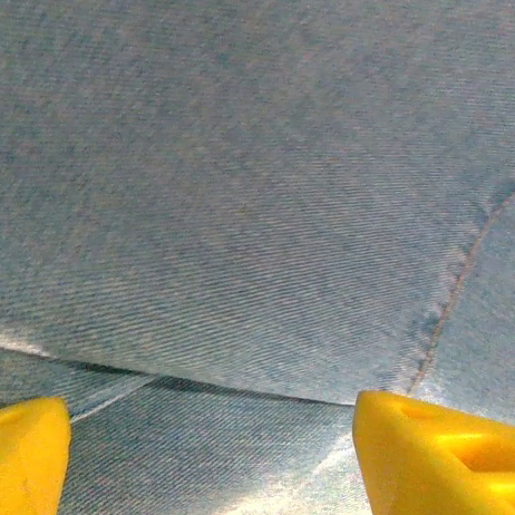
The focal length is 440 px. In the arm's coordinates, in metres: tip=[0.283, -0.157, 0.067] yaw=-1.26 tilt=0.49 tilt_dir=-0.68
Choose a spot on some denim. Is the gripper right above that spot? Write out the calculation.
Denim: pixel (125, 197)
Spot straight below the gripper: (168, 370)
Error right in the picture ≈ -0.010 m
Error up in the picture ≈ 0.045 m
Picture right, in the arm's axes = (cos(yaw), sin(yaw)) = (cos(-1.26), sin(-1.26)) = (0.306, -0.952)
Picture up, in the arm's axes = (-sin(yaw), cos(yaw)) = (0.952, 0.306)
Move = error right * picture right + error up * picture up = -0.010 * (0.306, -0.952) + 0.045 * (0.952, 0.306) = (0.040, 0.023) m
New position = tip + move = (0.283, -0.157) + (0.040, 0.023) = (0.323, -0.134) m
Length of the move = sqrt(0.040^2 + 0.023^2) = 0.046 m
Lined up (within 0.02 m)? 0.046 >= 0.02, so no
